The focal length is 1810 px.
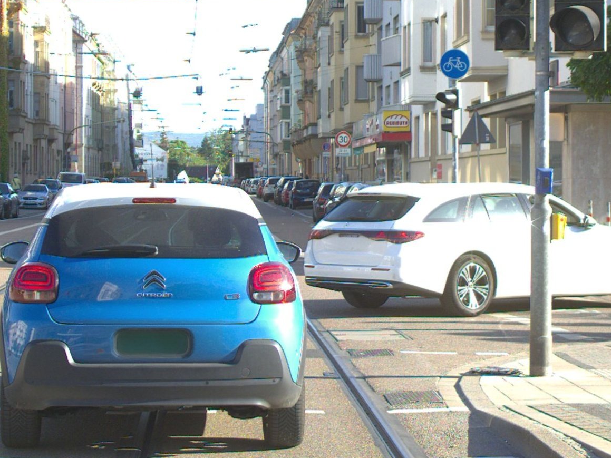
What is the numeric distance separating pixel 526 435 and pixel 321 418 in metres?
1.78

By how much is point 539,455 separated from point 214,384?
1811 mm

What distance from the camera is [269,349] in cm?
940

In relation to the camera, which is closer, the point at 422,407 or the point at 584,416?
the point at 584,416

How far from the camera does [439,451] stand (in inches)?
407

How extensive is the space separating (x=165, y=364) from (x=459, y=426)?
8.74 ft

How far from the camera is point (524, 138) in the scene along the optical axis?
47243 millimetres

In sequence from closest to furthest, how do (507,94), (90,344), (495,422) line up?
(90,344), (495,422), (507,94)

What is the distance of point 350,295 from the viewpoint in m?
21.1

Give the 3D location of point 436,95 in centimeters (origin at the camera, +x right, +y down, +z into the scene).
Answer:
(455, -464, 6306)

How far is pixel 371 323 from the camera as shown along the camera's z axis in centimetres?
1910

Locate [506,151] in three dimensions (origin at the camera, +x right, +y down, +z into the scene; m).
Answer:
(5.62, -2.15, 50.58)

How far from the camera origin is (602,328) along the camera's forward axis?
62.3 ft

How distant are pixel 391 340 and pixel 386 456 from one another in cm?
699

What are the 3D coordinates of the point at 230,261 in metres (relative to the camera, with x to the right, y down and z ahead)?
(-0.40, 0.17, 9.59)

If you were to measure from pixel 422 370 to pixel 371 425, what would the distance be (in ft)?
10.4

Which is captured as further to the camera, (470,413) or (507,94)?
(507,94)

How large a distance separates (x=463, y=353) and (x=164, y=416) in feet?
23.0

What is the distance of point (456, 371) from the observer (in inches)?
569

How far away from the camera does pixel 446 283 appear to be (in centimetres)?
1966

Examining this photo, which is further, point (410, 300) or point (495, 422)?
point (410, 300)

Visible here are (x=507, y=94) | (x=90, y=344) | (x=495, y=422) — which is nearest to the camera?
(x=90, y=344)

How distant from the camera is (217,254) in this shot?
954 centimetres
